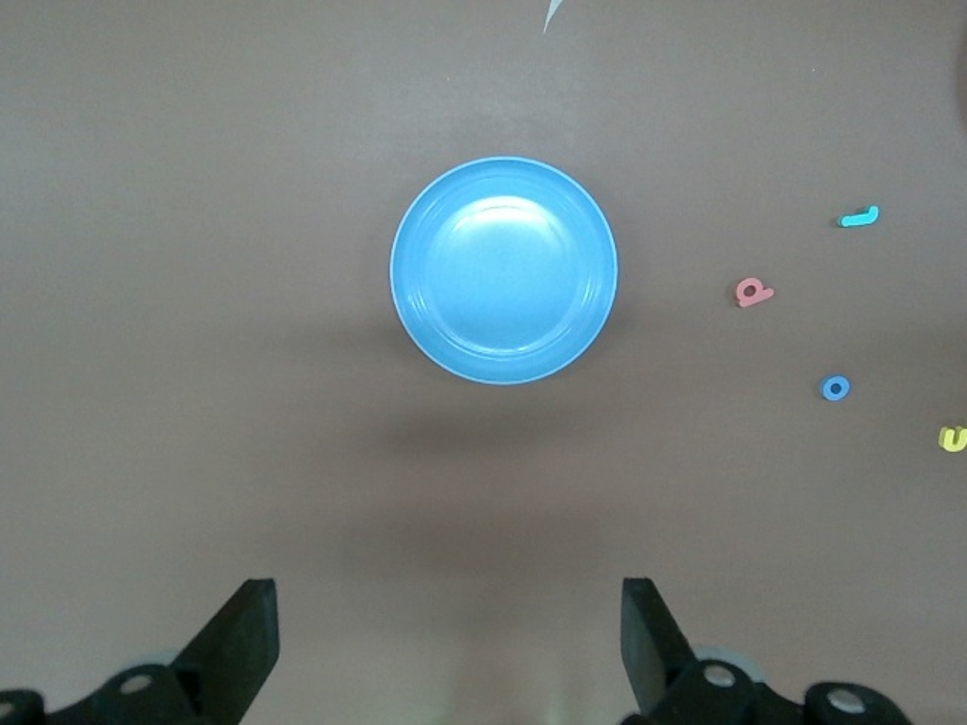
In the wrist camera image, the vertical offset of the blue plate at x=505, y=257 from the gripper's pointing line is 5.1 inches up.
Relative to the end effector, the blue plate falls on the right.
The approach depth from the fingertips to the blue plate is about 14.6 inches.
